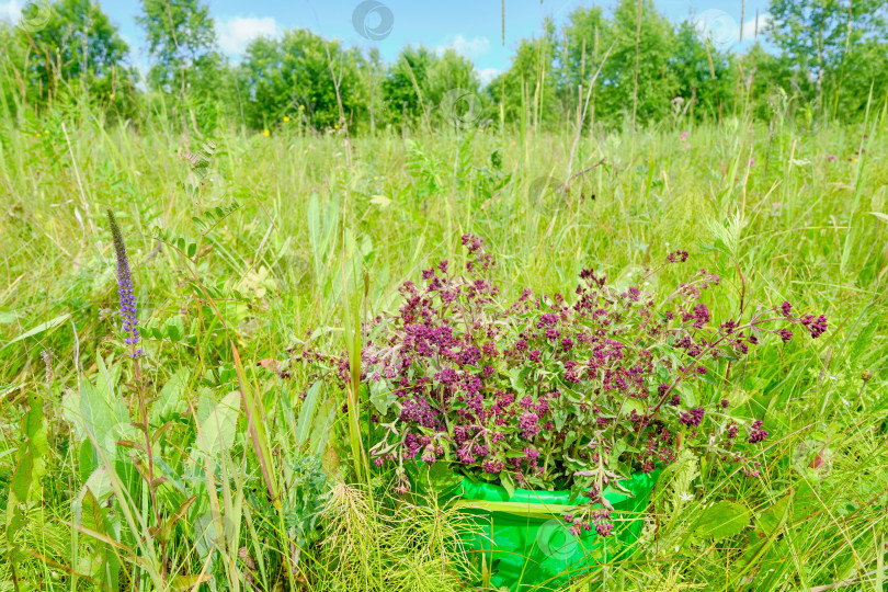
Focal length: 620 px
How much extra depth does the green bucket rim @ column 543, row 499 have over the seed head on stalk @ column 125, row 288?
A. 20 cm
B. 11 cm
B
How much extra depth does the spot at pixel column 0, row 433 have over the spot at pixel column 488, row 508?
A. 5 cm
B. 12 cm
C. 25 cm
B
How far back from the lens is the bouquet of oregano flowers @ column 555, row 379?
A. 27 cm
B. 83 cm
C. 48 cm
B
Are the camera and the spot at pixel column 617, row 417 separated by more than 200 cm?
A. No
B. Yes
A
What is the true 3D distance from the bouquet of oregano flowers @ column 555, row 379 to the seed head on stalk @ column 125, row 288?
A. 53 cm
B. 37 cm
A
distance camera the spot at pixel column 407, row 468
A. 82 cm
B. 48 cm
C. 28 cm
A
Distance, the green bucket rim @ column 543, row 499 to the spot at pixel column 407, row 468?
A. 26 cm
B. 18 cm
B
